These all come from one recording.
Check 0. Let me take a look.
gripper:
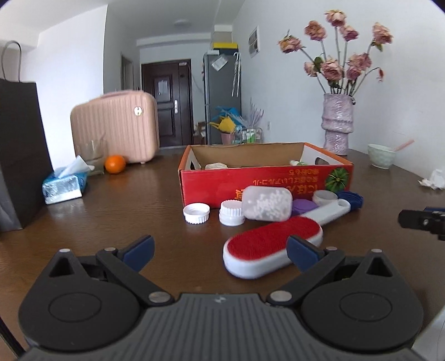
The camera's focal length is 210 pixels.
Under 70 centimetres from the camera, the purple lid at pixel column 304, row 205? yes
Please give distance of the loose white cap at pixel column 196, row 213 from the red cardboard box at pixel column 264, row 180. Roughly 12.4 centimetres in a straight line.
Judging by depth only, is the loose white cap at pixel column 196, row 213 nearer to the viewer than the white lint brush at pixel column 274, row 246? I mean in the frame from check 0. no
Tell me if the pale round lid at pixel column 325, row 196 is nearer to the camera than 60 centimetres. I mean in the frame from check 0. yes
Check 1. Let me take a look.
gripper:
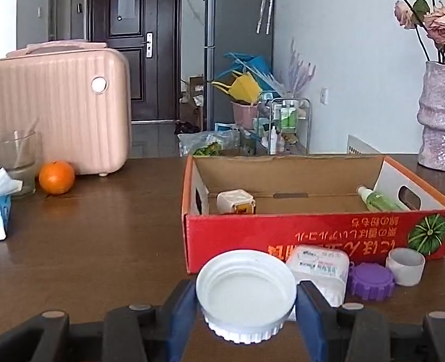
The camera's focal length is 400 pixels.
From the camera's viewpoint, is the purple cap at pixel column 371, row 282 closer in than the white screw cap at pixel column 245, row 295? no
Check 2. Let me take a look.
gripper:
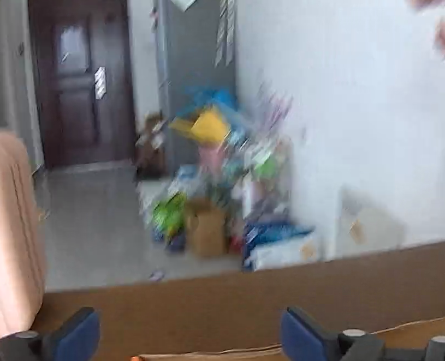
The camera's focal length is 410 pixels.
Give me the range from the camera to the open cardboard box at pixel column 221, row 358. Around 31.0 centimetres.
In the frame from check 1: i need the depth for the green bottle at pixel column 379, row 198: 56.2 centimetres or so.
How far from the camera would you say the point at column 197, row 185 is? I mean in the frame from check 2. It's 270.6 centimetres away.
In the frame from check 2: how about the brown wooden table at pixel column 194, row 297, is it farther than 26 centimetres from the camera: yes
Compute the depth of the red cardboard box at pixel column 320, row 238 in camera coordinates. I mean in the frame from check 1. Roughly 42.3 centimetres from the viewpoint.
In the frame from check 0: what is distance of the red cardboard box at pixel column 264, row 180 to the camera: 34.0 centimetres or so.
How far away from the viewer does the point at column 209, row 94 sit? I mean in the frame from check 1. Close to 333.3 centimetres.
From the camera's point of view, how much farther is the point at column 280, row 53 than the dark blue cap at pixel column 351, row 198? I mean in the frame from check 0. 119.4 centimetres, approximately.
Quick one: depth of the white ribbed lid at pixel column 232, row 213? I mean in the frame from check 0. 29.9 centimetres, roughly.
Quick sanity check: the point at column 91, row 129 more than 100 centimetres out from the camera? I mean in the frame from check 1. no
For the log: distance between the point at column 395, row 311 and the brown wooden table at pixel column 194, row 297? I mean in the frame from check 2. I'd say 26.0 centimetres.
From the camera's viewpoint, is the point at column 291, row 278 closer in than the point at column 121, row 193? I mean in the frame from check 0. yes
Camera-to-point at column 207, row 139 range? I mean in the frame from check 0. About 336.2 centimetres.
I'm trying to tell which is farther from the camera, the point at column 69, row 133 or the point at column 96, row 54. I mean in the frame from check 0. Farther: the point at column 69, row 133
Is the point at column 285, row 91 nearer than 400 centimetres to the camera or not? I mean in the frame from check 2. yes
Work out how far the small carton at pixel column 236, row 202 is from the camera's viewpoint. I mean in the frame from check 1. About 54.3 centimetres.
